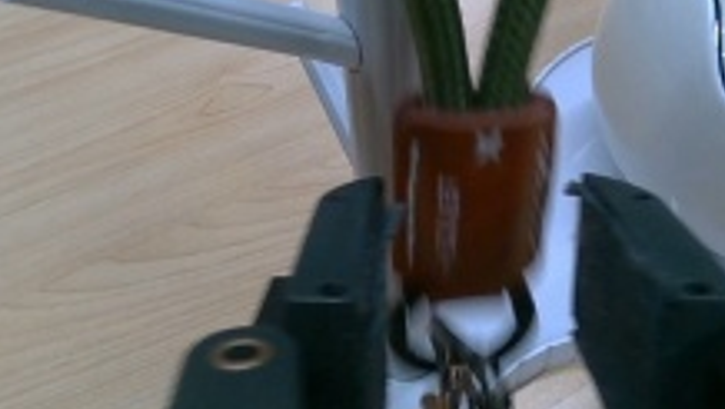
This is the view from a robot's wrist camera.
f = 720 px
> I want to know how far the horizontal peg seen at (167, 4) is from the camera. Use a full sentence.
The depth at the horizontal peg seen at (167, 4) is 9.3 cm.
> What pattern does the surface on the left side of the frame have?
It has a light wood grain pattern.
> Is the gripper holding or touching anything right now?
Not clearly; jaws are open around the brown sleeve
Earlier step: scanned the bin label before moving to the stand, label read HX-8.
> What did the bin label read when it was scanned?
HX-8
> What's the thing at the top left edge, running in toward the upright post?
It's a light grey or white horizontal rod joined to the post.
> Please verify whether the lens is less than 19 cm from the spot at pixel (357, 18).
yes
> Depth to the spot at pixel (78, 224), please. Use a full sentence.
The distance between the lens and the spot at pixel (78, 224) is 26.9 cm.
